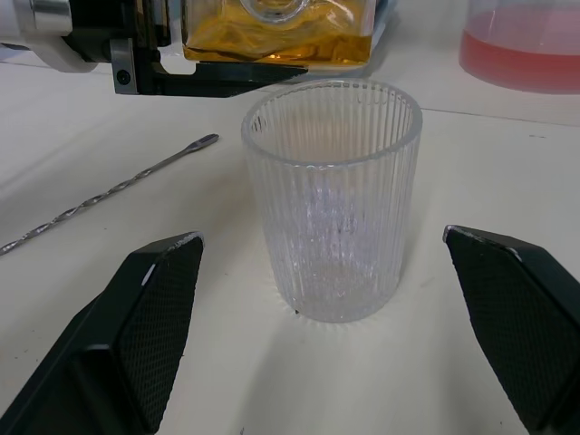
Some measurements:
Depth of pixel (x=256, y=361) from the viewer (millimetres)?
163 mm from the camera.
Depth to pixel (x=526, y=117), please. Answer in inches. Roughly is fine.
Estimated at 11 in.
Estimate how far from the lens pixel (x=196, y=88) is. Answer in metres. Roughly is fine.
Around 0.17 m.
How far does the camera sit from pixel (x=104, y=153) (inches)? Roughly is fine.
Roughly 13 in from the viewpoint.
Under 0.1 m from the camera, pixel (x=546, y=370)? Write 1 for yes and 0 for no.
1
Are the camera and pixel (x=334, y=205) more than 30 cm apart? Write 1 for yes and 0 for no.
0
